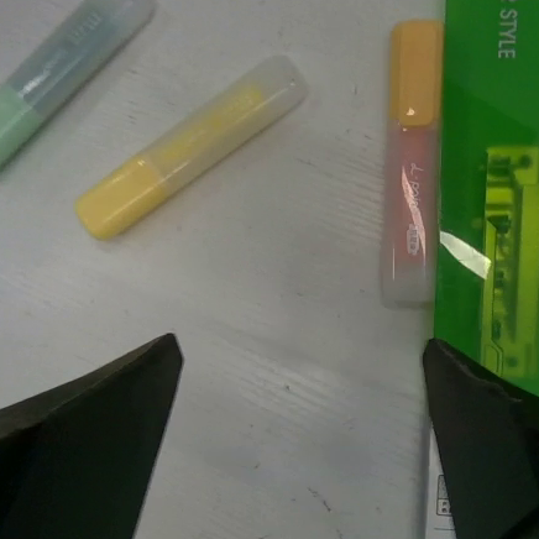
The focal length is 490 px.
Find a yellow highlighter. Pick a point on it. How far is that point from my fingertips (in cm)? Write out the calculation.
Where the fingertips would meet: at (300, 349), depth ≈ 14.9 cm
Yellow highlighter: at (272, 89), depth ≈ 21.1 cm
Forward = object depth - fingertip depth = 21.1 - 14.9 = 6.2 cm
Right of the fingertips ≈ -1.5 cm
Down from the fingertips ≈ -10.6 cm
Straight-line distance = √(forward² + right² + down²) = √(6.2² + (-1.5)² + (-10.6)²) = 12.4 cm
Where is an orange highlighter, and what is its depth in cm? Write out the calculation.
Pixel: (417, 40)
Edge pixels: (407, 305), (418, 20)
Apparent span = √((418 - 407)² + (305 - 20)²) = 285 px
Physical span ≈ 11.9 cm
Depth = focal length · physical span / apparent span = 490 · 11.9 / 285 = 20.5 cm
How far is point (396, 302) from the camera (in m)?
0.22
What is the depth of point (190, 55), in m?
0.23
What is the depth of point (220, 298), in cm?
23.4
